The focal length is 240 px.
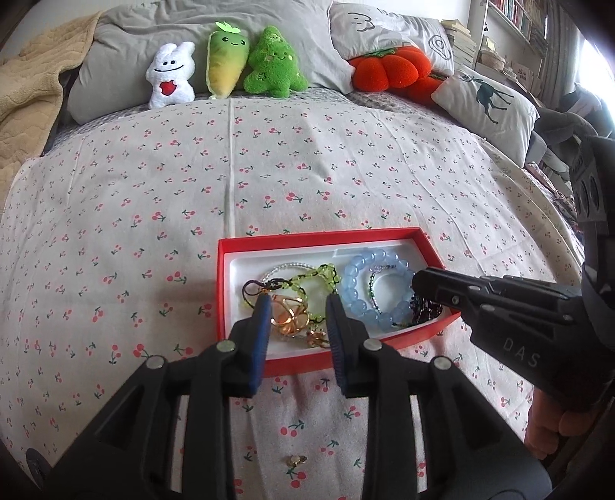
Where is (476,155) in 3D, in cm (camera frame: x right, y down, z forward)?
(43.1, -20.8, 42.0)

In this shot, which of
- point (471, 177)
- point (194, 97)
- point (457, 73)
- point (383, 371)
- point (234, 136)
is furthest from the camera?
point (457, 73)

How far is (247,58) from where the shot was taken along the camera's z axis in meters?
0.439

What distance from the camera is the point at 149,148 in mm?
291

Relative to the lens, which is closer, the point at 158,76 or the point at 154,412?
the point at 154,412

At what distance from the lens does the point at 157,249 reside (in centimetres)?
20.9

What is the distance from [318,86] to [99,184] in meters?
0.654

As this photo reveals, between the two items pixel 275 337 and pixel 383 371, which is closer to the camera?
pixel 383 371

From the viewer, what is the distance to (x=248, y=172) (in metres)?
0.301

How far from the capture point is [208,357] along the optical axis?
6.7 cm

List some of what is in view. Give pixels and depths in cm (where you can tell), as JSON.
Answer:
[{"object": "blue bead bracelet", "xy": [355, 289]}, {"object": "green beaded bracelet", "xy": [307, 278]}, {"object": "red box", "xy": [246, 250], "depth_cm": 17.7}]

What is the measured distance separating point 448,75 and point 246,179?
1108mm

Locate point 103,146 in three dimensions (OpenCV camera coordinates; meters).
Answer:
(-0.329, -0.162, 0.276)

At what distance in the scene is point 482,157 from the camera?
0.422 m

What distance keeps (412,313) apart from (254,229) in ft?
0.547

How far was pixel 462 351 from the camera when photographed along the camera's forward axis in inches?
6.61

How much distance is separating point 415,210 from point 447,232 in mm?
54

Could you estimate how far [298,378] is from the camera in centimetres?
15.7
